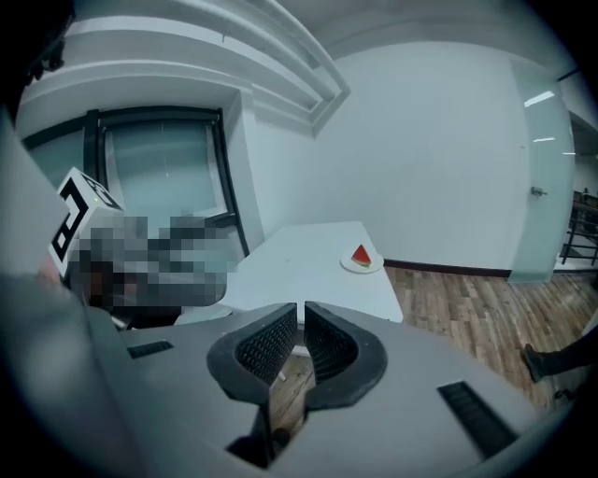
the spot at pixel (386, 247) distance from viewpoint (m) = 1.53
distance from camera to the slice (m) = 0.46
